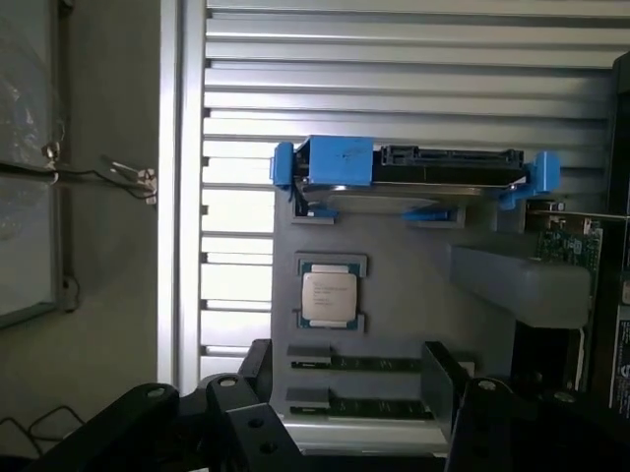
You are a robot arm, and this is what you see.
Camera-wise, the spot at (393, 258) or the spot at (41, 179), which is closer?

The spot at (393, 258).

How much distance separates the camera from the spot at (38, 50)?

1015 millimetres.

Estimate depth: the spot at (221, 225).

323 millimetres.

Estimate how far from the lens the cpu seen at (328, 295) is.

301 millimetres.

